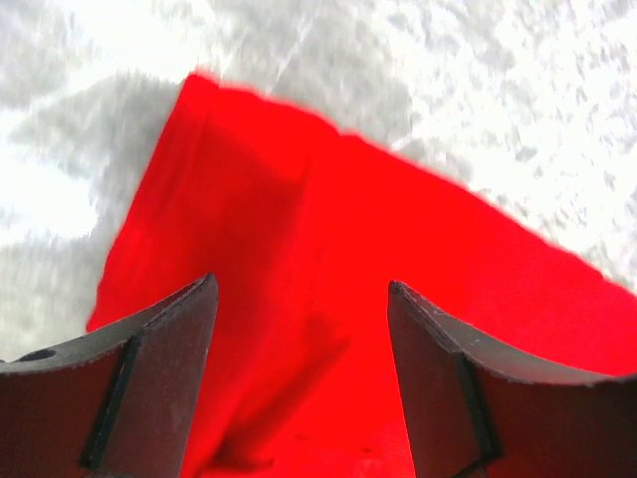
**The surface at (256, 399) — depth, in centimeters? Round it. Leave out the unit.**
23

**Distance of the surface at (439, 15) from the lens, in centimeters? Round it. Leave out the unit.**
21

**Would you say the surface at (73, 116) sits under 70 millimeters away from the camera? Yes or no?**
No

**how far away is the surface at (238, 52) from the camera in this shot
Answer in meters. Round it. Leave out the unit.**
0.18

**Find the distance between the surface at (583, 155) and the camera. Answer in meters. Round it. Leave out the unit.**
0.29

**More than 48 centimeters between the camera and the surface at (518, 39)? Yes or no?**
No

